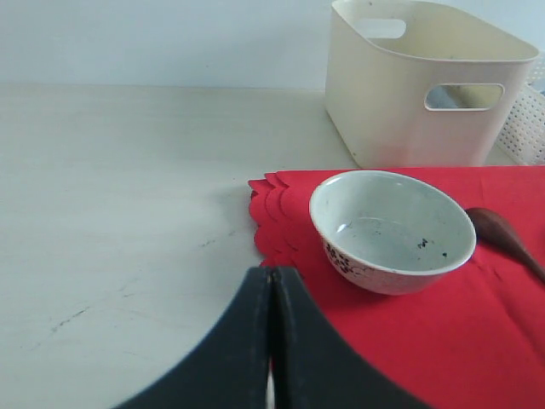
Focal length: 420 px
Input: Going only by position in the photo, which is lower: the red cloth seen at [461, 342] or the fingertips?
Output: The red cloth seen at [461, 342] is lower in the photo.
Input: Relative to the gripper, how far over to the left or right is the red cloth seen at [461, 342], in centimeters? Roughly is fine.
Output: 13 cm right, more or less.
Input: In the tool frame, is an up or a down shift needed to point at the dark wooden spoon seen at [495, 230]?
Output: You'd move down.
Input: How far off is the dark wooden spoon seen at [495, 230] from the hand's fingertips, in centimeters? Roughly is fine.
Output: Something like 31 cm.
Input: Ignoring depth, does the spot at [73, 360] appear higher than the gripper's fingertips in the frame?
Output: No.
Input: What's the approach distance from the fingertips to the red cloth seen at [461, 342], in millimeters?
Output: Around 130 mm forward.
